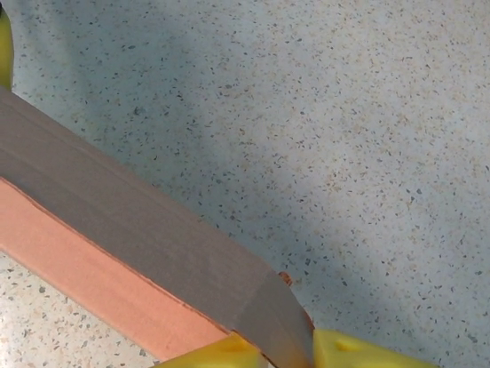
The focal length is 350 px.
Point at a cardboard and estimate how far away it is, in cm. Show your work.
Pixel: (121, 248)
Edges: (100, 317), (177, 203)
Apparent span = sqrt((177 - 100)**2 + (317 - 203)**2) = 138 px
True span ~ 3.9 cm
Depth = focal length * true span / apparent span = 350 * 3.9 / 138 = 9.9 cm
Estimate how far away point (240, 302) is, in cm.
9.3
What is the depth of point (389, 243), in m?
0.25
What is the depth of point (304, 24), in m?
0.32
